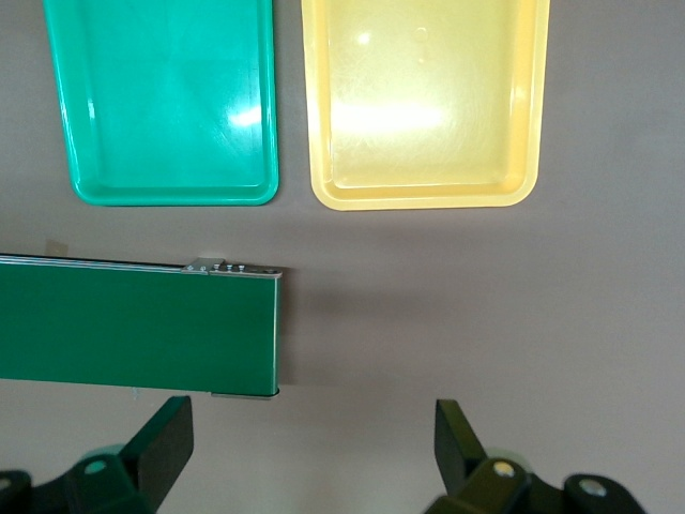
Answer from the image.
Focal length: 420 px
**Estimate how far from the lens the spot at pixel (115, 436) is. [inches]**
23.8

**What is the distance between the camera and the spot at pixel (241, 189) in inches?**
20.3

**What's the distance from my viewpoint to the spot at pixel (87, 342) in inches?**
19.5

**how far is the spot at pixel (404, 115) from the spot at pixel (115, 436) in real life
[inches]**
23.8

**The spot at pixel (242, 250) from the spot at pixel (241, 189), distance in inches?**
3.1

